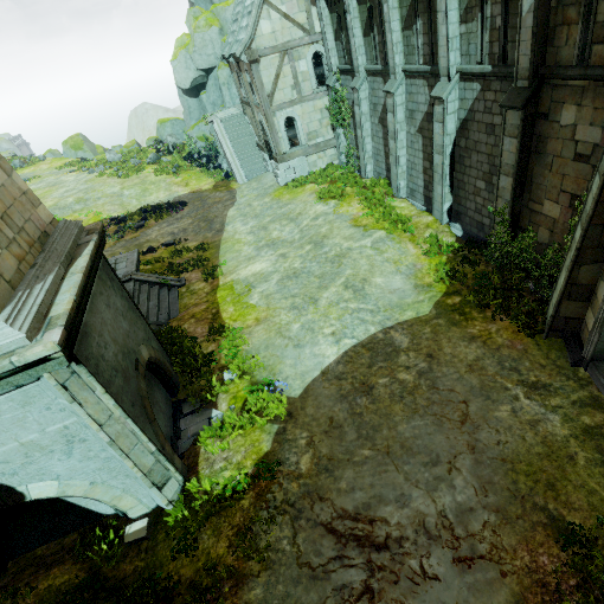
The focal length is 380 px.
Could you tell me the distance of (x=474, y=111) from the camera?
12.6 m

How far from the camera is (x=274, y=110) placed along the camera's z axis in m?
22.6

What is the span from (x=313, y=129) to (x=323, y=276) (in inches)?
537

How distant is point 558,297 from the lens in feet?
29.6

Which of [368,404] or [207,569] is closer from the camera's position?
[207,569]

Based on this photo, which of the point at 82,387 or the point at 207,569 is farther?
the point at 207,569

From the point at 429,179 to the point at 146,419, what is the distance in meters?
14.4

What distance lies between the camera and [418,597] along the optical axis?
251 inches

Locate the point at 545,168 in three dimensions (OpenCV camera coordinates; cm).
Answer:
(715, -391, 1057)

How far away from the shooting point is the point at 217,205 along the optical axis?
25.3 metres

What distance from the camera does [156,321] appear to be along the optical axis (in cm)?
1445

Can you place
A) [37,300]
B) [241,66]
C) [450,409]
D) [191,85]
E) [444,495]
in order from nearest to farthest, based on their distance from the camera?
[37,300] < [444,495] < [450,409] < [241,66] < [191,85]

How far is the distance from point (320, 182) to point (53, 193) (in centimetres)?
2566

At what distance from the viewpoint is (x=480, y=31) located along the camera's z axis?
37.0 ft

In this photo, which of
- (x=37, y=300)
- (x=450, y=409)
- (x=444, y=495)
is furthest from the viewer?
(x=450, y=409)

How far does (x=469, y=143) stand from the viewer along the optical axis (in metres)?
13.3

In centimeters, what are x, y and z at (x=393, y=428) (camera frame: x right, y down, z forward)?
(224, 304, 904)

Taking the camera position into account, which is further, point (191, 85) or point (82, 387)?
point (191, 85)

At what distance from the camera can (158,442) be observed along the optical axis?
28.2 feet

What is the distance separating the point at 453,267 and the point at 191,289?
36.0 feet

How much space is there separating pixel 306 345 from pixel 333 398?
2251mm

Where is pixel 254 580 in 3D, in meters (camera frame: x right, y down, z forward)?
(-0.86, 5.13, 7.10)

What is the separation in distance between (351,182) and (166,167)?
19.6 m
